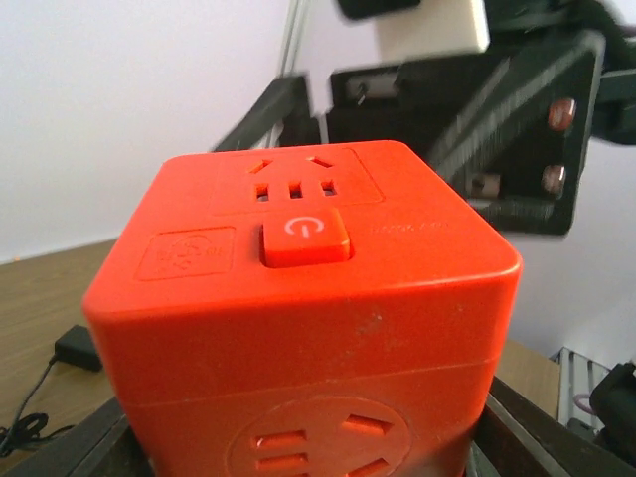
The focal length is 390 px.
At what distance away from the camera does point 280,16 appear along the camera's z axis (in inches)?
31.55

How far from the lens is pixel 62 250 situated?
0.595 metres

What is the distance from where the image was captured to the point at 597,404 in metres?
0.408

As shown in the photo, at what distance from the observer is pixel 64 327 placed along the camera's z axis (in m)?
0.457

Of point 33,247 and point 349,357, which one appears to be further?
point 33,247

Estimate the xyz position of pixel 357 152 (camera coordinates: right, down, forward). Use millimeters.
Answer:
(9, -19, 84)

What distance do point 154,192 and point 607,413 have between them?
49.5 cm

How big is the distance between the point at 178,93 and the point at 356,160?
698 millimetres

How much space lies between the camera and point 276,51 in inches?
32.89

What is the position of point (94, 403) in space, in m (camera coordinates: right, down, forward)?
(-0.217, 0.158, 0.378)

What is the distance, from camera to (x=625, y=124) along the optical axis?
21.1 cm

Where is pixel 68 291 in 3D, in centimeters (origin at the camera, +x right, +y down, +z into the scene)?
(-33.2, 6.5, 51.6)

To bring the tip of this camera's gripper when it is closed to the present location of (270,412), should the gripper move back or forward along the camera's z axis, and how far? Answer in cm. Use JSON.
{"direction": "back", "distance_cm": 3.9}

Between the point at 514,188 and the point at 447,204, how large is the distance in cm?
9.2

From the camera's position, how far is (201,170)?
7.9 centimetres

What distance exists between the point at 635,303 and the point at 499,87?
71.0 centimetres

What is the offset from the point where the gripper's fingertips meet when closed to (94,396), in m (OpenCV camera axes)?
(-0.222, 0.119, 0.291)

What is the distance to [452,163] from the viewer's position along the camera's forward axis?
4.08 inches

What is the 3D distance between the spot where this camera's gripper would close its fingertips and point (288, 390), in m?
0.044

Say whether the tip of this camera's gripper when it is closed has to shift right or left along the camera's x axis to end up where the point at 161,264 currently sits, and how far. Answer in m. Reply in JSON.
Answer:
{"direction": "left", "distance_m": 0.021}

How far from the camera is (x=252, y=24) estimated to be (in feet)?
2.468

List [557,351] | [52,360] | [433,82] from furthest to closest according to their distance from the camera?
[557,351] > [52,360] > [433,82]

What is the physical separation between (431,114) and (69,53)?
0.555m

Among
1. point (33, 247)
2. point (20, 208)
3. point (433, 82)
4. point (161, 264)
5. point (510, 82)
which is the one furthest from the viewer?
point (33, 247)

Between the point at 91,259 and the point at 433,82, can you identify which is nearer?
the point at 433,82

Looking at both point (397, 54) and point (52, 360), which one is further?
point (52, 360)

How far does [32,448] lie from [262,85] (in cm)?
74.4
